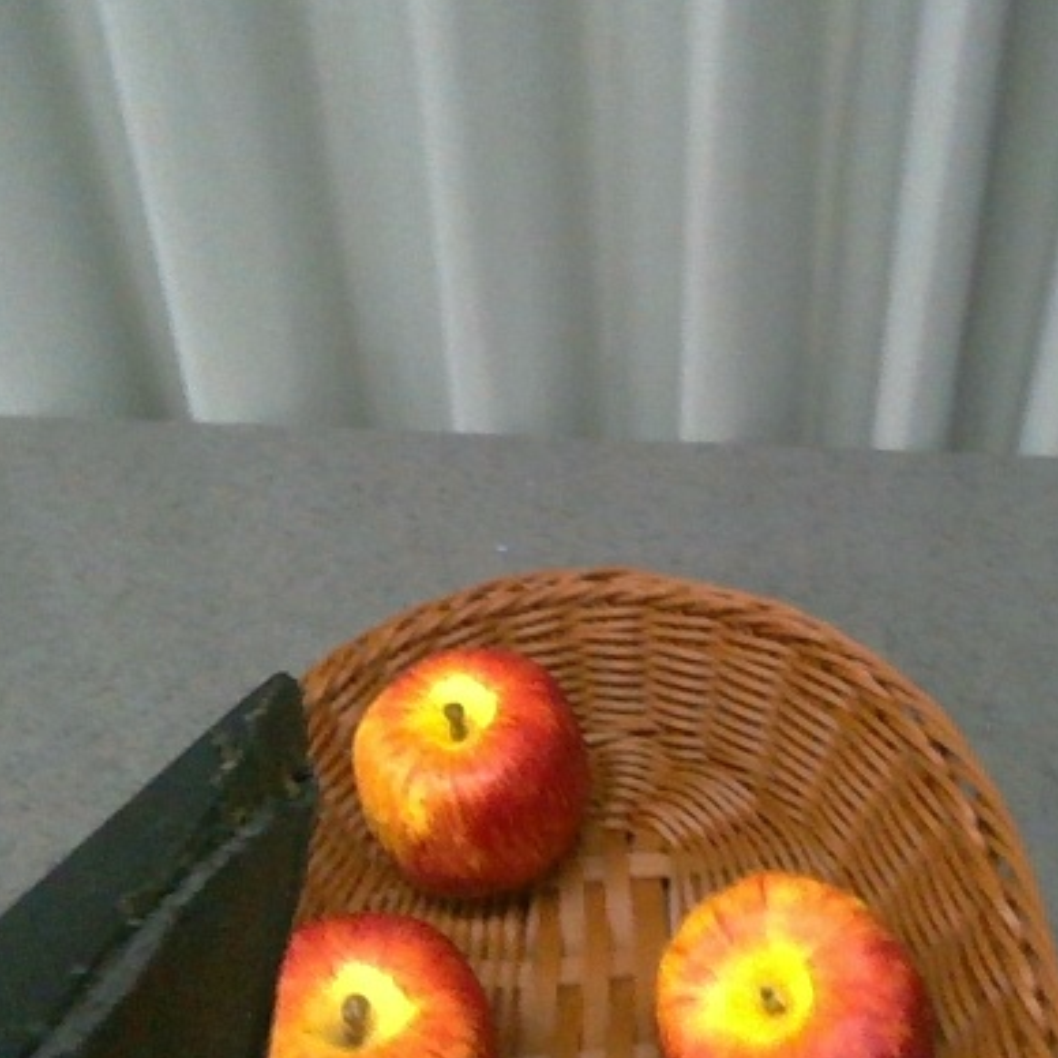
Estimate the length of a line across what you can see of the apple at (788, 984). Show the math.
Actual size ≈ 6.3 cm
Opposite edges: (658, 984), (923, 984)
Apparent size = 923 − 658 = 265 px
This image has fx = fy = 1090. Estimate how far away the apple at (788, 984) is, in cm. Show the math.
Distance from the camera = focal length × actual size / apparent size = 1090 × 6.3 / 265 = 25.9 cm
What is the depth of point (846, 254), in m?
0.580
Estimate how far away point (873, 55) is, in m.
0.525
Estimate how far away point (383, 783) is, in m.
0.315
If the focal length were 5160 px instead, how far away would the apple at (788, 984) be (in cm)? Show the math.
Distance from the camera = focal length × actual size / apparent size = 5160 × 6.3 / 265 = 122.7 cm
